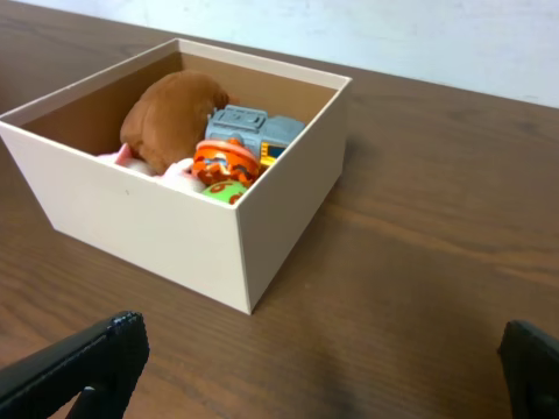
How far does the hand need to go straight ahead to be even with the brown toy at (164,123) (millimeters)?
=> Approximately 230 millimeters.
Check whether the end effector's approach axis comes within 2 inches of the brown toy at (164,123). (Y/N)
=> N.
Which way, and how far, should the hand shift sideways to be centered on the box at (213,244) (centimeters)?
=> 6.4 centimeters to the left.
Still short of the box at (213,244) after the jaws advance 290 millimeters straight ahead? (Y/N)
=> N.
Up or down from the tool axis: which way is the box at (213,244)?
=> Down.
